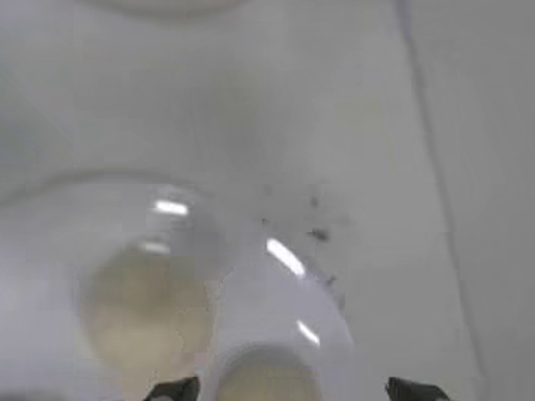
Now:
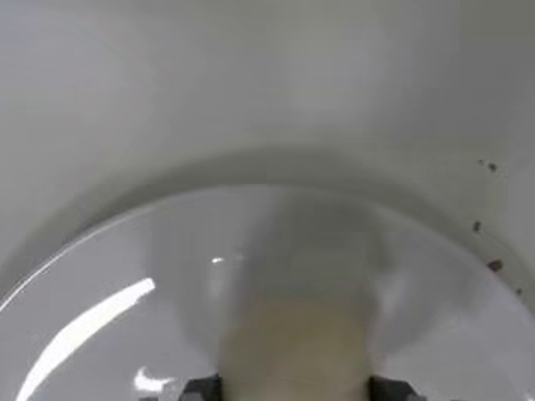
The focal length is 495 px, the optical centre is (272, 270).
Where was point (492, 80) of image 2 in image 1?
[264, 133]
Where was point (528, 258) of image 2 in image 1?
[296, 241]
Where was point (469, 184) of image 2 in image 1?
[256, 193]
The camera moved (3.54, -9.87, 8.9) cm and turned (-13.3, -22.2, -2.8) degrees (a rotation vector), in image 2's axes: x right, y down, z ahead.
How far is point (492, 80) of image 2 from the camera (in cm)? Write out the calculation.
Same point in image 1: (264, 133)
Lens distortion: small
Corrected for the turn = (264, 133) rotated by (13.3, 22.2, 2.8) degrees = (487, -16)
Disparity in y = -16 - 80 = -96 px
Pixels from centre = -16 - 270 = -286 px
Depth = (focal length · move down - pixels from centre · move ahead) / disparity = (495 · (-9.87) - (-286) · 8.9) / (-96) = (-4885.65 - (-2545.4)) / (-96) = -2340.25 / (-96) = 24.4 cm
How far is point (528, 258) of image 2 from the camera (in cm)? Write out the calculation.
Same point in image 1: (296, 241)
Lens distortion: small
Corrected for the turn = (296, 241) rotated by (13.3, 22.2, 2.8) degrees = (514, 118)
Disparity in y = 118 - 258 = -140 px
Pixels from centre = 118 - 270 = -152 px
Depth = (focal length · move down - pixels from centre · move ahead) / disparity = (495 · (-9.87) - (-152) · 8.9) / (-140) = (-4885.65 - (-1352.8)) / (-140) = -3532.85 / (-140) = 25.2 cm
